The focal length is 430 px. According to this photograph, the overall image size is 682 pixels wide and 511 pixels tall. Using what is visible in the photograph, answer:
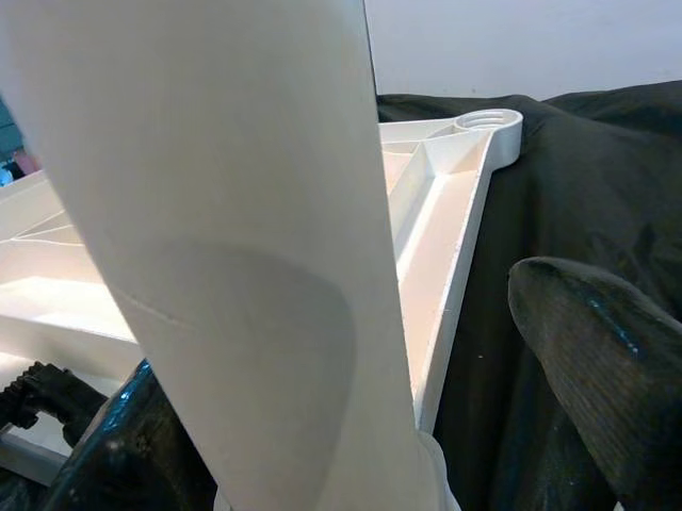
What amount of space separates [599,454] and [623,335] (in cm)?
1.9

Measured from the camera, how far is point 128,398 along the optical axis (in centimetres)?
6.3

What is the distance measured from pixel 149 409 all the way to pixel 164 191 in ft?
0.110

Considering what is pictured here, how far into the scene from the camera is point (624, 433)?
0.060m

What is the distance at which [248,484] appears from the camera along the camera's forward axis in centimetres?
6.2

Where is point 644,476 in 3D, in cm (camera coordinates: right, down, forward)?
(4.1, 3.0, 5.8)

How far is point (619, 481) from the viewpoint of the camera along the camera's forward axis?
2.44 inches

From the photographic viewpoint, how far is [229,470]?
6.1cm

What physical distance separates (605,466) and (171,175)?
7.2 cm

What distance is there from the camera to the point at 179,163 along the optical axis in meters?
0.044

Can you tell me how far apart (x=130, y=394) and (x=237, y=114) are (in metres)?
0.045

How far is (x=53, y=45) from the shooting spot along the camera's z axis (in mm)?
40

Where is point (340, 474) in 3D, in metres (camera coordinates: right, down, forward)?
(0.000, 0.033, 0.064)

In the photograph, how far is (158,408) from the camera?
61 mm

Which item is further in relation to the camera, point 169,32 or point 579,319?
point 579,319

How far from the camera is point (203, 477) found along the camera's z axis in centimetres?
6.4

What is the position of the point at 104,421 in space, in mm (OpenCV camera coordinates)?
(-33, 24, 61)

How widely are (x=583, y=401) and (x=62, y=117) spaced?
80 millimetres

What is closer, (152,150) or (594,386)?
(152,150)
